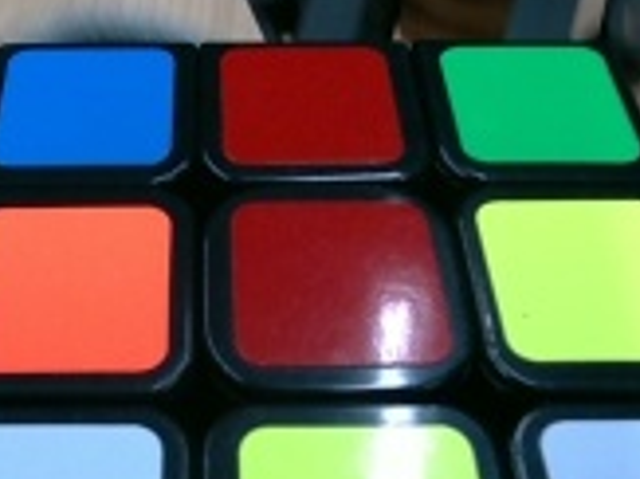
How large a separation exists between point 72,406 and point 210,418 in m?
0.012

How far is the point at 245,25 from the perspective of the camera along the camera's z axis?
1.196 feet

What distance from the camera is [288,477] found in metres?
0.064

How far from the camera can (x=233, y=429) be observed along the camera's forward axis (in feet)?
0.219

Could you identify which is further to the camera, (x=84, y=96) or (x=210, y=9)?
(x=210, y=9)

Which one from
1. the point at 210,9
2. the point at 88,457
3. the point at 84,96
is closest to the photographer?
the point at 88,457

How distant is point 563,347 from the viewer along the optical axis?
2.93 inches

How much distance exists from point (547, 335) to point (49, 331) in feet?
0.141

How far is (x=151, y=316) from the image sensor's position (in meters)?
0.074

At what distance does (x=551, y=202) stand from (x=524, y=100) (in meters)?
0.014

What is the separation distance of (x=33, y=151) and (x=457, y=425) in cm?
4.8

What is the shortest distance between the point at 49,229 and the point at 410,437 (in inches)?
1.49

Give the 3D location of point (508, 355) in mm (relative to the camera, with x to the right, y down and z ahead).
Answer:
(16, 10, 74)

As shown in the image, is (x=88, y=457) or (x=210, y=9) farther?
(x=210, y=9)

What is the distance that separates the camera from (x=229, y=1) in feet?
1.237

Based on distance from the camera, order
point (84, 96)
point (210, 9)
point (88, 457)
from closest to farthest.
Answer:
point (88, 457)
point (84, 96)
point (210, 9)

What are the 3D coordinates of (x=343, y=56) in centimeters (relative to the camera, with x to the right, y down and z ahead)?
(0.2, -2.0, 9.6)

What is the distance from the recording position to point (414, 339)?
0.075 meters

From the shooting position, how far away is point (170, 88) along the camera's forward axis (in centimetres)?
9.1

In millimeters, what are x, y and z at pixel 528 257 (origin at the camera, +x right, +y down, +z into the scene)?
(19, 2, 81)

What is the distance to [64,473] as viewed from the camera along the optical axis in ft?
0.208
